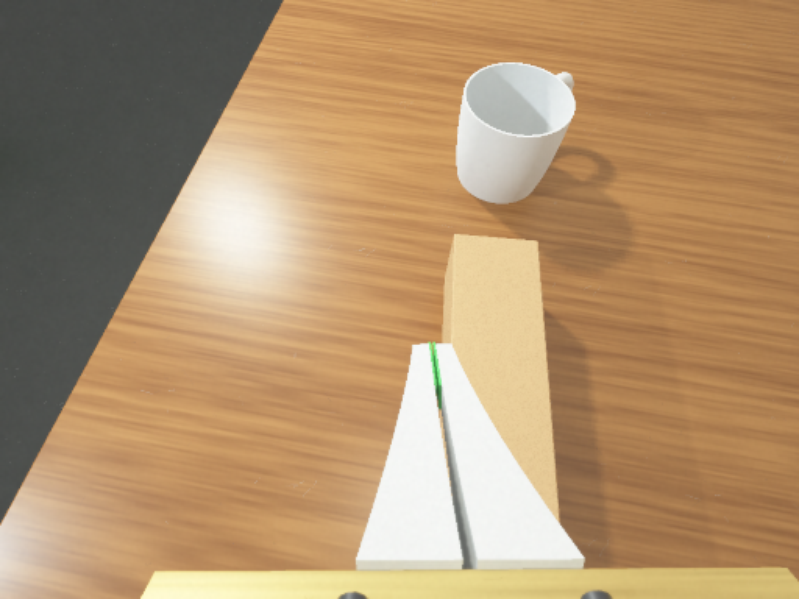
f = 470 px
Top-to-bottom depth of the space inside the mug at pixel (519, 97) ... 0.066 metres
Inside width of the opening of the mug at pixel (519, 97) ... 0.073 metres
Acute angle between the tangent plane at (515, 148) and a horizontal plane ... 89°
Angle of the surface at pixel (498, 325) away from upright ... 90°
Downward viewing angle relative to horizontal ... 61°
